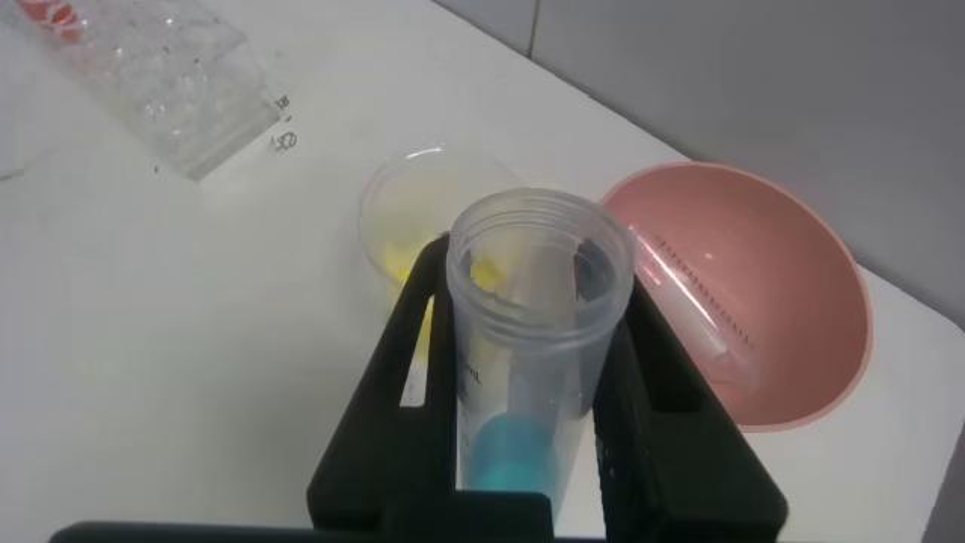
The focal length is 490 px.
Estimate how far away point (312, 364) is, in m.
0.29
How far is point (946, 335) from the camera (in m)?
0.33
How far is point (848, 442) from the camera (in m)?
0.29
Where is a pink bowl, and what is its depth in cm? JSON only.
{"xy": [765, 254], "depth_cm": 29.5}
